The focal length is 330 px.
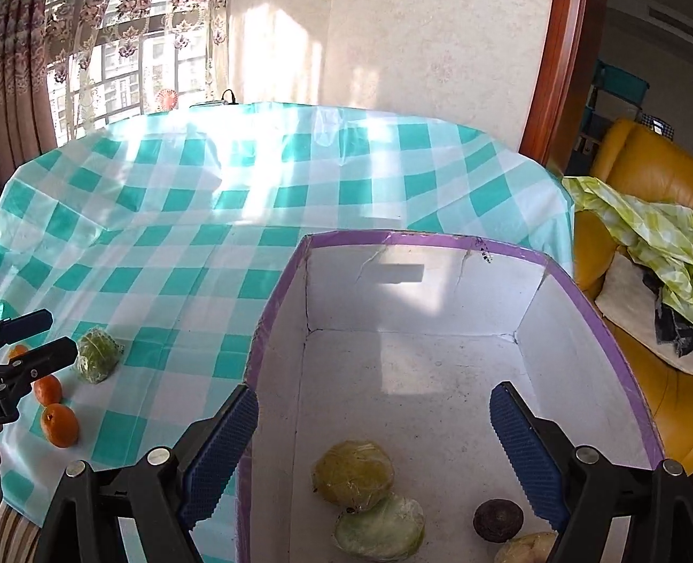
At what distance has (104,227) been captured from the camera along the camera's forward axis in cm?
49.8

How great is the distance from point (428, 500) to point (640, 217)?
990mm

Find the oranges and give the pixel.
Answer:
(60,424)

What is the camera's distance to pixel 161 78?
1.15 metres

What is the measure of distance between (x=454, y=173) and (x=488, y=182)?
0.09 meters

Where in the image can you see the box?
(615, 357)

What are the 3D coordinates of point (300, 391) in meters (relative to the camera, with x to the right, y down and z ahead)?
(-0.044, 0.100, 0.288)

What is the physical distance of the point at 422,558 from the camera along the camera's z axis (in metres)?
0.17

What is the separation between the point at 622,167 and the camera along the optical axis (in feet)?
2.88

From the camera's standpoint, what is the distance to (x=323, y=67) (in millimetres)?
1038

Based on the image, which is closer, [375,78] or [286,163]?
[286,163]

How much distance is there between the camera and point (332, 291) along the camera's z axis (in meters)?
0.32

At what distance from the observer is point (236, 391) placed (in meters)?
0.10

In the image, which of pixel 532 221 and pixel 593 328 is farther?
pixel 532 221

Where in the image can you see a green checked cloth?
(679, 252)

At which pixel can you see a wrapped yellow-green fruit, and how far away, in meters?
(353, 474), 0.198 meters

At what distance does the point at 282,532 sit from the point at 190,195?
23.08 inches

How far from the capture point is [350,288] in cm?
31.5

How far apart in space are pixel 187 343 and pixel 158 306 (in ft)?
0.27

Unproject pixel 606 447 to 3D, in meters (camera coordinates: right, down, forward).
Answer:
(0.200, 0.128, 0.171)
